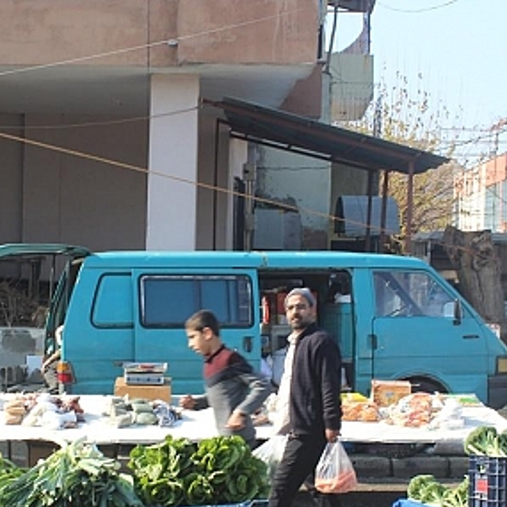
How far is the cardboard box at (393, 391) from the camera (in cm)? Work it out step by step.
Edges: (370, 391), (411, 393)
Actual size ≈ 36.6 cm
Size in the image = √((411 - 370)² + (393 - 391)²) = 41 px
Focal length ≈ 1240 px
Depth = focal length · actual size / size in the image = 1240 · 36.6 / 41 = 1106.9 cm
